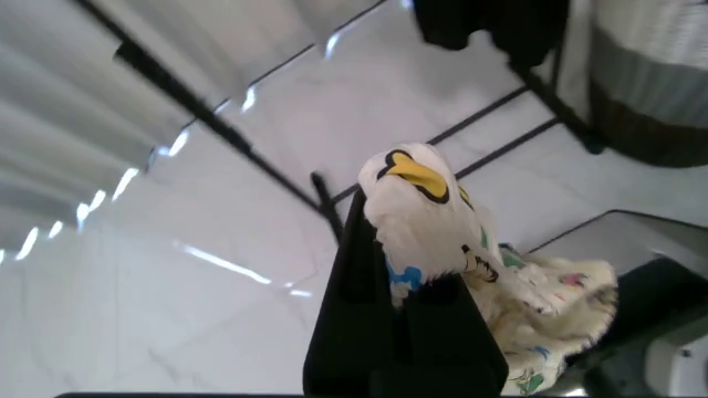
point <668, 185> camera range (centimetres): 83.7
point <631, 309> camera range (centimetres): 57.5
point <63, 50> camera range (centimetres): 105.2
